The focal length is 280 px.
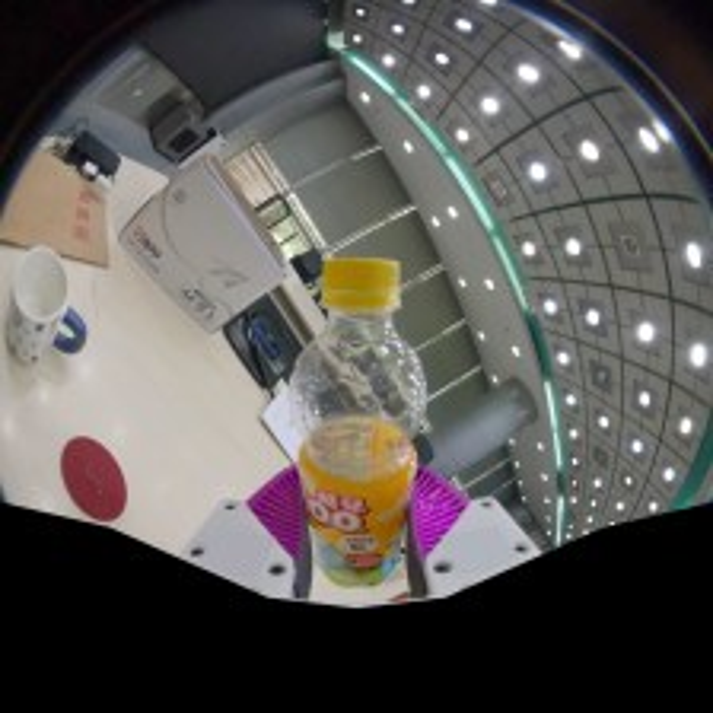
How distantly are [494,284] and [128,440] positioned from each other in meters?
4.443

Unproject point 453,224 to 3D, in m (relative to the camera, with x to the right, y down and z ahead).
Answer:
(1.524, -2.068, 3.856)

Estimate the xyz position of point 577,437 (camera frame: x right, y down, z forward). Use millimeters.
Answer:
(3406, 1267, 3097)

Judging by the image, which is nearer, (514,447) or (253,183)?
(253,183)

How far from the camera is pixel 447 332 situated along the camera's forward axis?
5946 mm

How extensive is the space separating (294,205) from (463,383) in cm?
550.1

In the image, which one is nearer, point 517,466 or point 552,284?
point 552,284

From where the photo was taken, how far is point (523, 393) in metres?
4.417

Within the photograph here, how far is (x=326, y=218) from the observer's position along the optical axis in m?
4.583

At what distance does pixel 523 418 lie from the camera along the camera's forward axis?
14.327ft

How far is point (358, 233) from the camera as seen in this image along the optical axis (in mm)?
4804

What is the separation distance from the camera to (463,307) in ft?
18.480

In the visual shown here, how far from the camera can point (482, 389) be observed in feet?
22.163

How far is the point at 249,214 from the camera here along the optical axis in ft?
1.900

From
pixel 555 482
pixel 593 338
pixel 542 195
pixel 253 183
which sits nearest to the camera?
pixel 542 195

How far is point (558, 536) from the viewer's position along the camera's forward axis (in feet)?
15.267

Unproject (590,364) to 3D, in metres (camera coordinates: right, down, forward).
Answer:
(2.599, 0.099, 2.252)

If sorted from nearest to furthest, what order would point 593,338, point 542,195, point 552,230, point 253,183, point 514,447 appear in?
point 542,195 → point 552,230 → point 593,338 → point 253,183 → point 514,447

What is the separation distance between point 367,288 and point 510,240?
349.3cm

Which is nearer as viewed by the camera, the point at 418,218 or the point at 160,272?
the point at 160,272

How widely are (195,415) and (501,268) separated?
3.903 m

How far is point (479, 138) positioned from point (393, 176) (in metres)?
2.820

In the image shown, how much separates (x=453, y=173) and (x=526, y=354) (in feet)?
9.700
